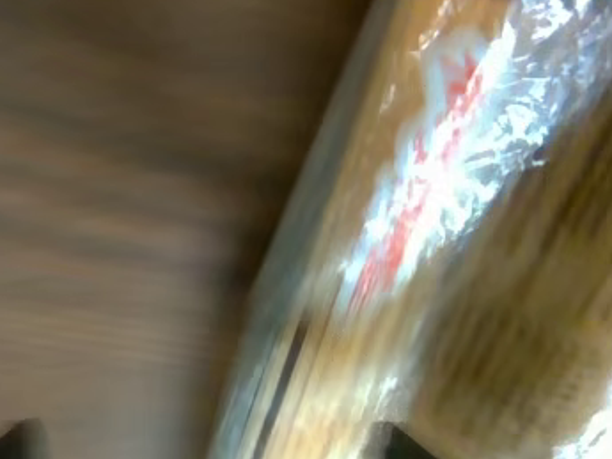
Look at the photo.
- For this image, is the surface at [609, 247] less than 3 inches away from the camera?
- no
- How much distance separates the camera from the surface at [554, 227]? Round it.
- 5 inches
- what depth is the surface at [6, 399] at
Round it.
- 5 inches
